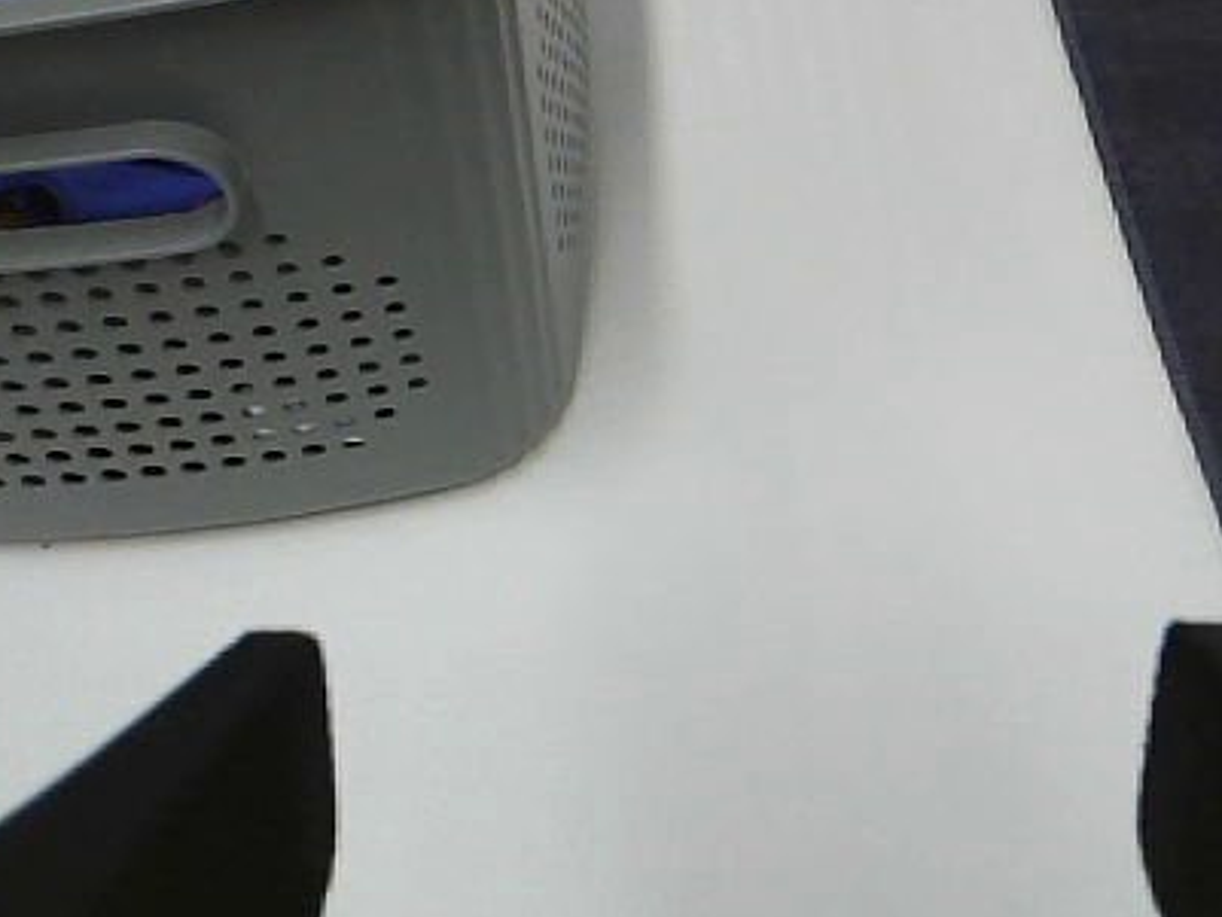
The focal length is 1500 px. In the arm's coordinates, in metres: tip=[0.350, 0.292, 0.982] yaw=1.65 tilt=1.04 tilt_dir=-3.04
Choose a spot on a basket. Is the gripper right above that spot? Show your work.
Basket: at (220, 315)
Going straight down, the gripper lands: below the image
Error right in the image ≈ -0.122 m
Error up in the image ≈ 0.173 m
Image right, in the arm's axes = (cos(yaw), sin(yaw)) = (cos(1.65), sin(1.65)) = (-0.079, 0.997)
Image up, in the arm's axes = (-sin(yaw), cos(yaw)) = (-0.997, -0.079)
Move = error right × image right + error up × image up = -0.122 × (-0.079, 0.997) + 0.173 × (-0.997, -0.079) = (-0.163, -0.135) m
New position = tip + move = (0.350, 0.292) + (-0.163, -0.135) = (0.187, 0.157) m
Distance to move = √((-0.163)² + (-0.135)²) = 0.212 m
Lined up (within 0.02 m)? 0.212 ≥ 0.02, so no
